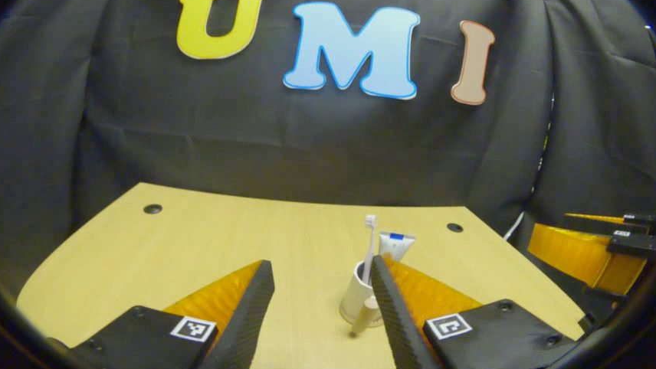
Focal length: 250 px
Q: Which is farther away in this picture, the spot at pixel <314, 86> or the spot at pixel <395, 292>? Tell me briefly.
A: The more distant is the spot at pixel <314, 86>.
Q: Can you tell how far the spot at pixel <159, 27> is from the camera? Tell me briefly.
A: 17.2 inches or so.
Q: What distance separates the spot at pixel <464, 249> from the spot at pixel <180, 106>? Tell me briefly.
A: Estimated: 36.3 inches.
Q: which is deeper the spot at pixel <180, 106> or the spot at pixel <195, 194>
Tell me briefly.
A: The spot at pixel <195, 194> is further.
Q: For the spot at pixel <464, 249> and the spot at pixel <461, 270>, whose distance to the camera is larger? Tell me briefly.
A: The spot at pixel <464, 249> is the farther one.
